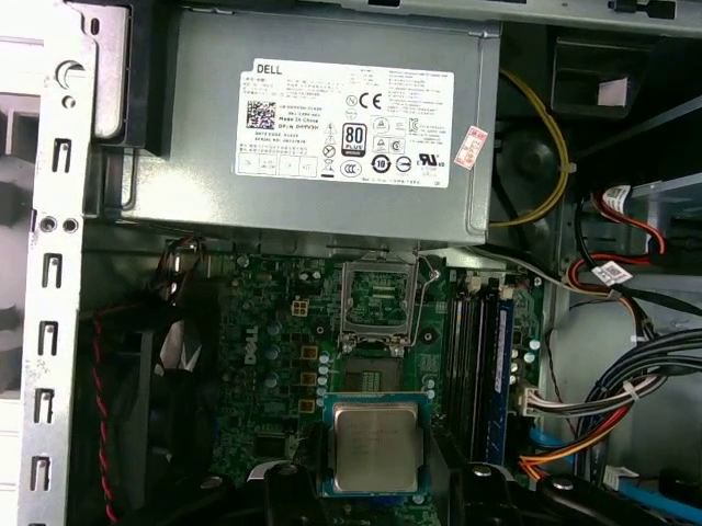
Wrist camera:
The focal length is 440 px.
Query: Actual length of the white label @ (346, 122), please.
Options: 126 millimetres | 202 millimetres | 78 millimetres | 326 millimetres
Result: 78 millimetres
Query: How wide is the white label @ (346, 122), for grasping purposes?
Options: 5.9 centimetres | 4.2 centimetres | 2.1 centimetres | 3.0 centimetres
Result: 4.2 centimetres
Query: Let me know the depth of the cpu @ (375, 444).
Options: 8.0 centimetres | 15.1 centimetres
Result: 15.1 centimetres
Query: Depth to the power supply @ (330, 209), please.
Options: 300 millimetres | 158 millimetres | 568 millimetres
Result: 158 millimetres
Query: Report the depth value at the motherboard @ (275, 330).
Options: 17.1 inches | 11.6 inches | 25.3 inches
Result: 11.6 inches
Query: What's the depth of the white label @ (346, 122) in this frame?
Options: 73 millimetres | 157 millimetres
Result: 157 millimetres
